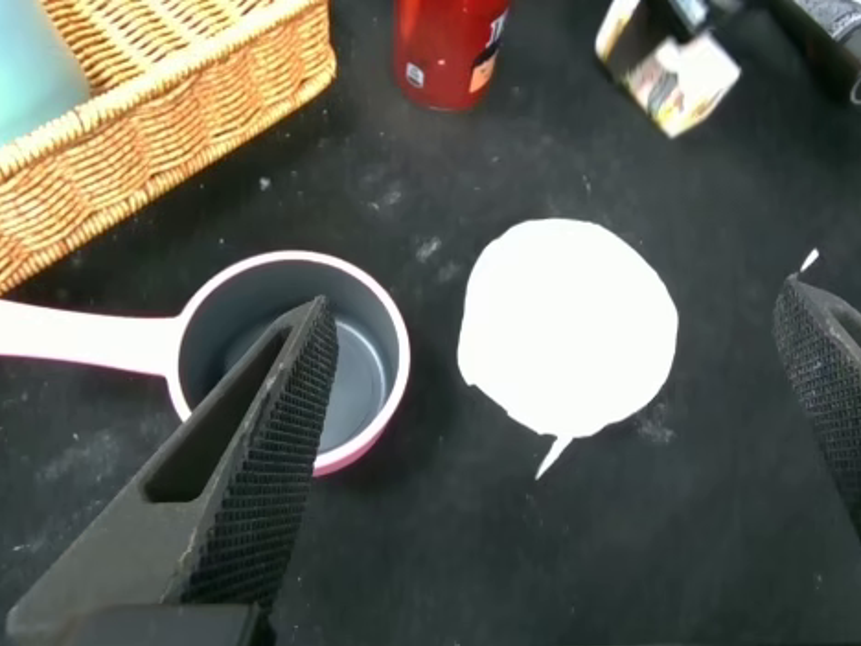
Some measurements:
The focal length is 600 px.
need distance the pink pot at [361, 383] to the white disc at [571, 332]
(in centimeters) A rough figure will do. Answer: 10
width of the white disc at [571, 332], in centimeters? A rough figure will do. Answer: 10
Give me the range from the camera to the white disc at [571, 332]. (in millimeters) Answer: 276
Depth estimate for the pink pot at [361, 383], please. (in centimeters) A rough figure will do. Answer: 28
